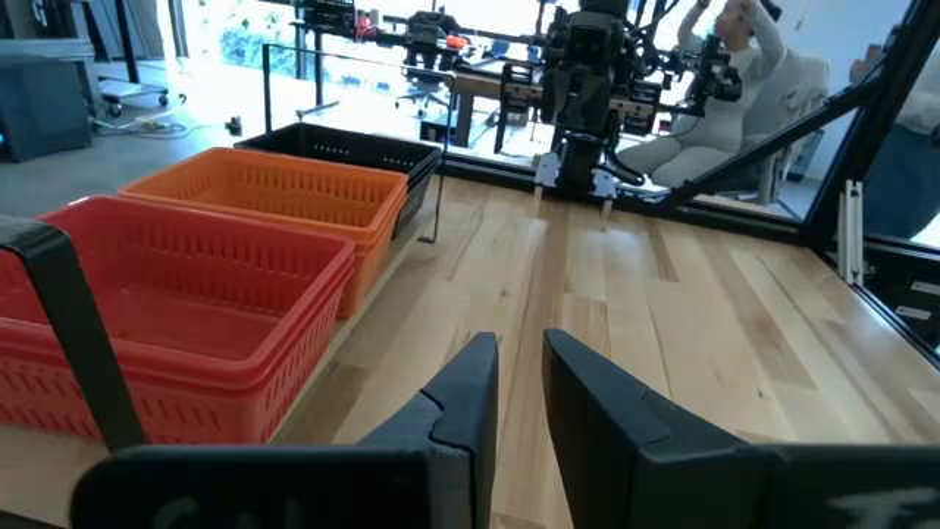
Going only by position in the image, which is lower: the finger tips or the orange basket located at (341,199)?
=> the finger tips
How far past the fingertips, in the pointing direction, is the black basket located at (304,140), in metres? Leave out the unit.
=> 0.396
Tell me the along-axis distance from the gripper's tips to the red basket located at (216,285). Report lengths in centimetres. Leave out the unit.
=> 17.0
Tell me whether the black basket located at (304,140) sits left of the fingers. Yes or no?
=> yes
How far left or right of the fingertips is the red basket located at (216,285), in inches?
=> 6.6 left
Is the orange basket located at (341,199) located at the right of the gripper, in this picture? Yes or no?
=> no
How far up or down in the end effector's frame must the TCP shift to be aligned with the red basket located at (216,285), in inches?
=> 2.1 down
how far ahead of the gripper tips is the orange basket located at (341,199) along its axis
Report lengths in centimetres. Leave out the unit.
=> 26.9
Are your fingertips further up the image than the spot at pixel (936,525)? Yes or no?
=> yes
